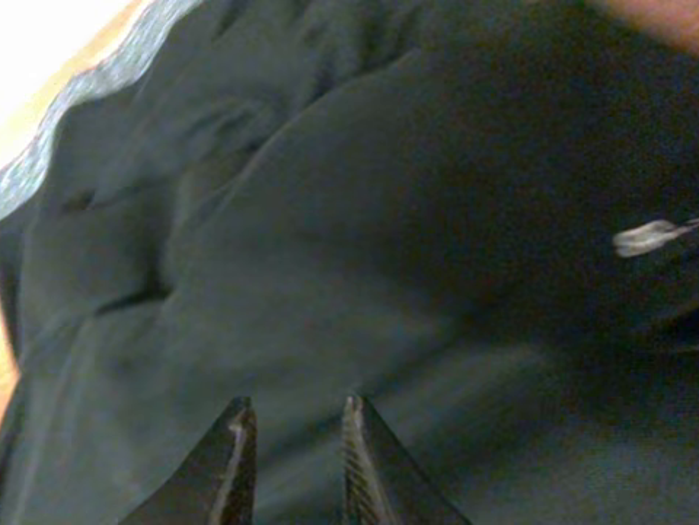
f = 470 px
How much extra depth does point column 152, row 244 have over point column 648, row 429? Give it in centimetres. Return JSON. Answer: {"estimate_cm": 9.4}
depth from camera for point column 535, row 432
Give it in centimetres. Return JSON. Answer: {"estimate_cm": 15.3}
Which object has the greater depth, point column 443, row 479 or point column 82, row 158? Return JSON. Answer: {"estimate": "point column 82, row 158"}
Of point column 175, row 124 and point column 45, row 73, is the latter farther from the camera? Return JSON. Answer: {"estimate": true}
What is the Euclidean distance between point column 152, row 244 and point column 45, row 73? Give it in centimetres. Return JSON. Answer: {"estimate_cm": 18.8}
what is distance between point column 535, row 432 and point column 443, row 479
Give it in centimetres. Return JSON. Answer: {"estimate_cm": 3.3}
